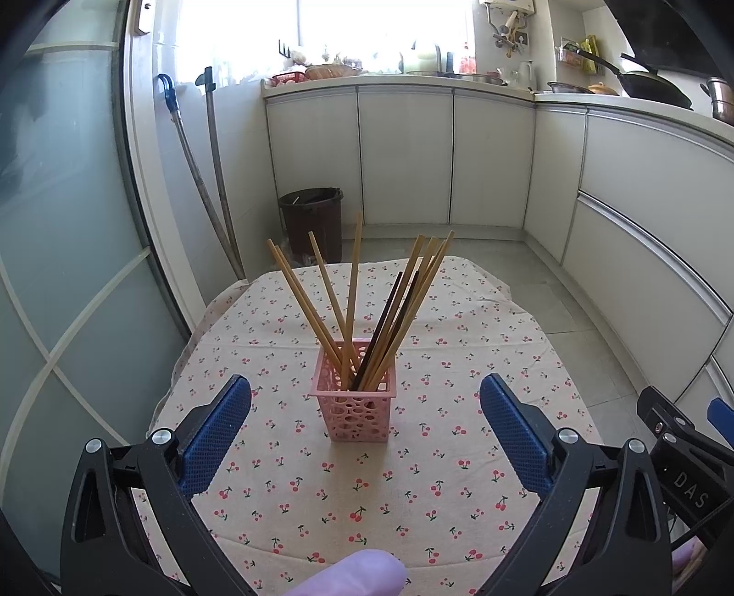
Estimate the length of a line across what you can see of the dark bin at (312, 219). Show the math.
Real size ≈ 22.1 cm
Edge pixels: (285, 229), (341, 223)
Size in pixels = √((341 − 285)² + (229 − 223)²) = 56 px
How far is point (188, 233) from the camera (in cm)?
57.9
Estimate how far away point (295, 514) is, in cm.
22.2
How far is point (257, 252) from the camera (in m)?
1.030
